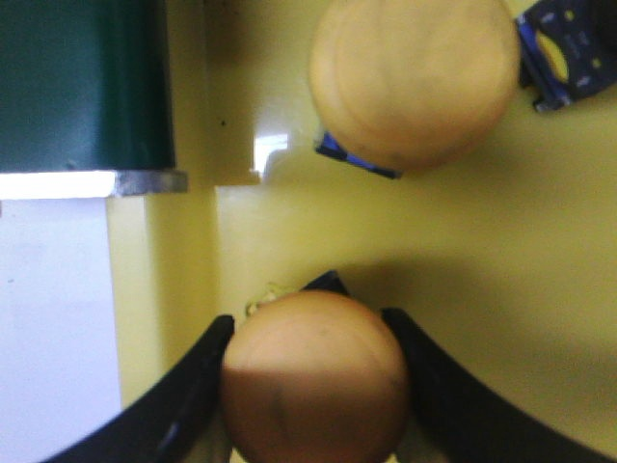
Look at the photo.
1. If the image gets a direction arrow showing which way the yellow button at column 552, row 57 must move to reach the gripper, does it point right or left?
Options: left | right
left
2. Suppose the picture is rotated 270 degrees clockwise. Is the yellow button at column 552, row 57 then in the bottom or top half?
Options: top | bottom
top
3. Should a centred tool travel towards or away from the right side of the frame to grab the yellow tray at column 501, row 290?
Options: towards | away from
towards
